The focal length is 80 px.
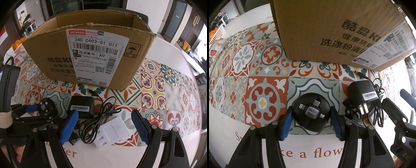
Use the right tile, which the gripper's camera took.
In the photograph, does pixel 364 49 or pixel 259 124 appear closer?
pixel 364 49

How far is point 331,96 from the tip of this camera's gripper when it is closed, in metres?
0.041

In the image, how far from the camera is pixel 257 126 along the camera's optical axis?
11.2 centimetres

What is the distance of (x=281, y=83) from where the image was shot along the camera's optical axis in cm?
13.2

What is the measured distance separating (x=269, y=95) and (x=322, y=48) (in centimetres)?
11.6

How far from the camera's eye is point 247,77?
0.415ft

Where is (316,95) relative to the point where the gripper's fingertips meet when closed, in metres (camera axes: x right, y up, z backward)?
(0.007, 0.025, 0.022)

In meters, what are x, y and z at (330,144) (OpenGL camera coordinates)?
(0.035, -0.108, -0.120)

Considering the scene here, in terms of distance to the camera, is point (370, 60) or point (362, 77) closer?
point (370, 60)

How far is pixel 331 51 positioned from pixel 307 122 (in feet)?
0.350

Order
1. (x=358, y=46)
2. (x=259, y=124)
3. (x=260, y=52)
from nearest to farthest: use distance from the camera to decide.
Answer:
(x=358, y=46) → (x=259, y=124) → (x=260, y=52)

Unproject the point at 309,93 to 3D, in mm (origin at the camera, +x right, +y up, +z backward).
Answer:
(-4, -8, -110)

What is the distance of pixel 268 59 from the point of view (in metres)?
0.138

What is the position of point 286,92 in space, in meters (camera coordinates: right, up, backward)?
(-0.043, -0.008, -0.130)

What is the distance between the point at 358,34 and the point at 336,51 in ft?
0.149

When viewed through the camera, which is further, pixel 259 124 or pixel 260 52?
pixel 260 52

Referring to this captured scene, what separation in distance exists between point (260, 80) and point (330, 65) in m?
0.140

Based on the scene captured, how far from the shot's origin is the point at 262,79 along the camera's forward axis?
0.130 m

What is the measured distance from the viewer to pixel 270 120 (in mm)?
118

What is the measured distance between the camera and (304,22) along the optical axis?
5.8cm

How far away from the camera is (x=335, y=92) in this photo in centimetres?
13.9

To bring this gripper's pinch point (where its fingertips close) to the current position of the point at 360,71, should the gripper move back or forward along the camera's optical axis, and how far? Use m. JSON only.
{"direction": "forward", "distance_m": 0.025}

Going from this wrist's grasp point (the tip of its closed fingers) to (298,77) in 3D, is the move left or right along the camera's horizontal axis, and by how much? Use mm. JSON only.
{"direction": "left", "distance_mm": 23}

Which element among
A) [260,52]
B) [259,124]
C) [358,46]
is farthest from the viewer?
[260,52]

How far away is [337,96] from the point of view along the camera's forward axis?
0.138 m

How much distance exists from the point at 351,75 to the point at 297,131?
148 mm

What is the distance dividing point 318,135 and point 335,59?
0.137 metres
